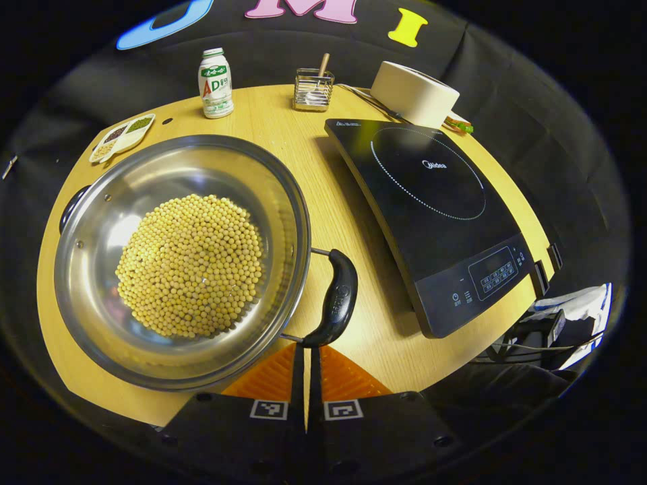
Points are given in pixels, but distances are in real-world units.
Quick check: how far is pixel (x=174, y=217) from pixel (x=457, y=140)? Close to 643 millimetres.
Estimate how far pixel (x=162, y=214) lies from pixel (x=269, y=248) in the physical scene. Around 151 millimetres, point to point.
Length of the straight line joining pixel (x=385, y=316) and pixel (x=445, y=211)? Somewhere around 159 millimetres.
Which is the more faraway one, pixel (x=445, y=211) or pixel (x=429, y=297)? Pixel (x=445, y=211) is deeper.
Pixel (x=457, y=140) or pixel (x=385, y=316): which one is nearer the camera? Looks like pixel (x=385, y=316).
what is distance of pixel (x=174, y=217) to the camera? Roughly 215 millimetres.
